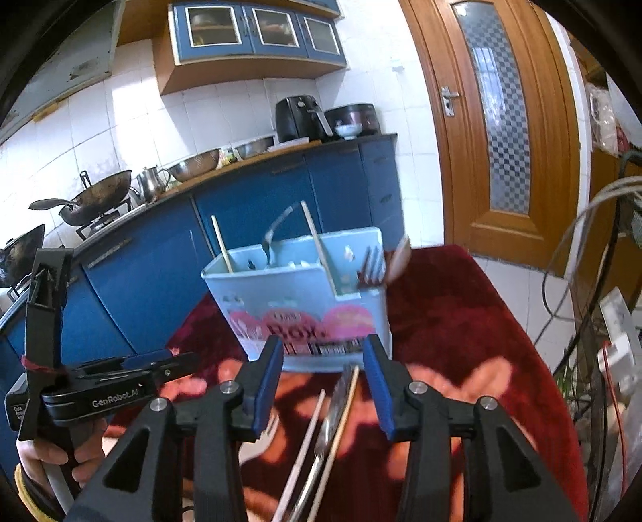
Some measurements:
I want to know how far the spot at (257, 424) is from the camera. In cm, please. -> 6.3 centimetres
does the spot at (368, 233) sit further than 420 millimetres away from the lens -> no
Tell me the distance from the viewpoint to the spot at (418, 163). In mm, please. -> 1325 millimetres
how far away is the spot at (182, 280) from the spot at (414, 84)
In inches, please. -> 60.2 inches
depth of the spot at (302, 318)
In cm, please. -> 23.7 centimetres
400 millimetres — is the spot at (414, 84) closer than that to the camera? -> no
